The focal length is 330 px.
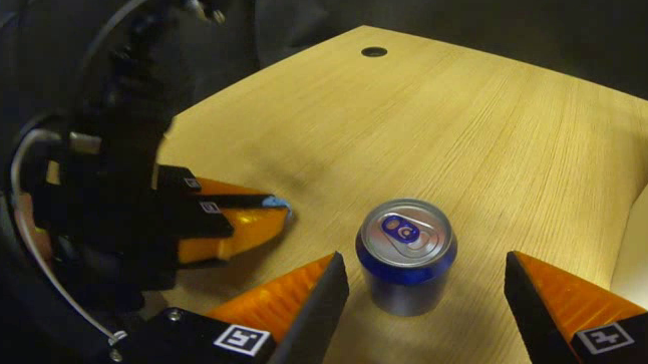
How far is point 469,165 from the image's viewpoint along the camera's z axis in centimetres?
34.7

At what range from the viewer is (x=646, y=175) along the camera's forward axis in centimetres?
25.1

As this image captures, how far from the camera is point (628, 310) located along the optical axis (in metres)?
0.062

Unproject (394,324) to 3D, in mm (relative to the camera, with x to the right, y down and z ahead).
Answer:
(47, 134, 236)

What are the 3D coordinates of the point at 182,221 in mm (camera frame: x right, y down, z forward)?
(-98, 33, 203)

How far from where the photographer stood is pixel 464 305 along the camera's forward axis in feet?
0.763

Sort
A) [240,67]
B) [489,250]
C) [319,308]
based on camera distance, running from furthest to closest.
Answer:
[240,67] > [489,250] > [319,308]

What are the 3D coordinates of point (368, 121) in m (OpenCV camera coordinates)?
(0.062, -0.095, 0.438)

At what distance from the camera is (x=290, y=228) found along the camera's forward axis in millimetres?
327

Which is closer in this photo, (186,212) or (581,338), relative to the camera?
(581,338)

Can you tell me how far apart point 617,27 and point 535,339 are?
1.870 ft

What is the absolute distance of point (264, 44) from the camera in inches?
27.86

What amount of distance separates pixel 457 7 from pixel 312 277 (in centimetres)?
64.2

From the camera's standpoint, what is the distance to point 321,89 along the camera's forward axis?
1.706 ft

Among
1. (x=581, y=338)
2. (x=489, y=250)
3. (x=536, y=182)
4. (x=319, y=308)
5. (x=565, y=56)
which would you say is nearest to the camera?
(x=581, y=338)

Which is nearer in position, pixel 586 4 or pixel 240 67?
pixel 586 4

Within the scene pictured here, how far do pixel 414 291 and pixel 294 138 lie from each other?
1.000ft

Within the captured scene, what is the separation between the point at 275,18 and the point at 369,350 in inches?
29.50

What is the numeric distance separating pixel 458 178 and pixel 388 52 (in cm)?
40.4

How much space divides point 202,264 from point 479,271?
22.6 cm

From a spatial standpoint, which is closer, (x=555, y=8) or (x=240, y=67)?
(x=555, y=8)

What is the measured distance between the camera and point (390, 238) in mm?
170

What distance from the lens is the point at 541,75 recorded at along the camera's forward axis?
18.38 inches
